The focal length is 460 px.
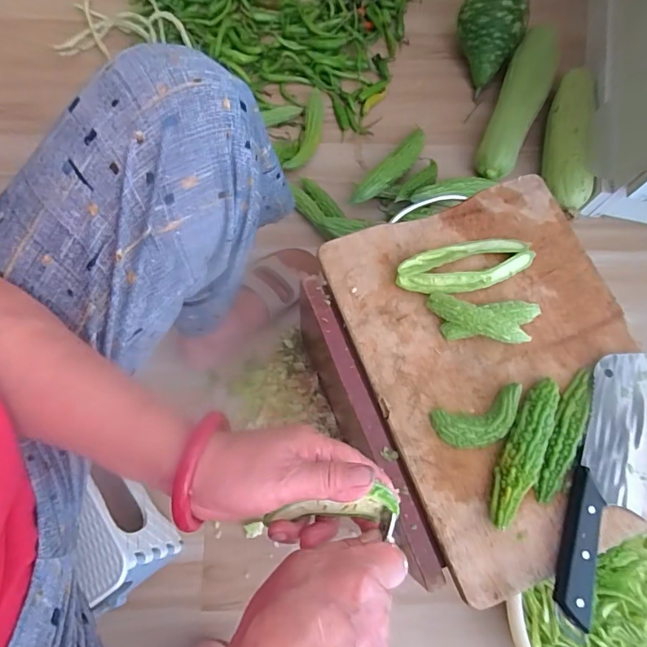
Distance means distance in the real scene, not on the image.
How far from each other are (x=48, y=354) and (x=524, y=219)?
503 millimetres

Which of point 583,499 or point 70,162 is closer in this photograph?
point 70,162

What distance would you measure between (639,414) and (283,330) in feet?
1.537

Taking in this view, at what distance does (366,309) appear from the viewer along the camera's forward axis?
501mm

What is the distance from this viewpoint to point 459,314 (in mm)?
478

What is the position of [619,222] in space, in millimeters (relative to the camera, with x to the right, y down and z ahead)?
(525, -180, 809)

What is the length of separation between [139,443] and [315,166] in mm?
651

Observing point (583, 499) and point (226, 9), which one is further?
point (226, 9)

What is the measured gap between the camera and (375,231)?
0.528 metres

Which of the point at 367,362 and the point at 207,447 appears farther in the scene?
the point at 367,362

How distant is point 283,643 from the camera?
23.0cm

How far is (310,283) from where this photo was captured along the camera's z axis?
51.7 cm

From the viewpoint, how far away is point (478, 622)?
0.603 metres

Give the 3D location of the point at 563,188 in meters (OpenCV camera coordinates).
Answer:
(0.405, -0.227, 0.770)

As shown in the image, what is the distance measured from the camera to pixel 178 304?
1.309 ft

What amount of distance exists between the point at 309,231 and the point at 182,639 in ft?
2.032

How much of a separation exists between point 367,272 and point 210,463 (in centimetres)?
29.8

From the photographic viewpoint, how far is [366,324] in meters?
0.495

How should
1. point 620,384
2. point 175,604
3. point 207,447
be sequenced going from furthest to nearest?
point 175,604 → point 620,384 → point 207,447

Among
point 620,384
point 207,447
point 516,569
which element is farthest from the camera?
point 620,384

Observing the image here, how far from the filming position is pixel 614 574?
1.870 ft

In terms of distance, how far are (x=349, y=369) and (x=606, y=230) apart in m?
0.605

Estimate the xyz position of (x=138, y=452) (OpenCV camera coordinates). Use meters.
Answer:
(-0.117, 0.082, 0.288)
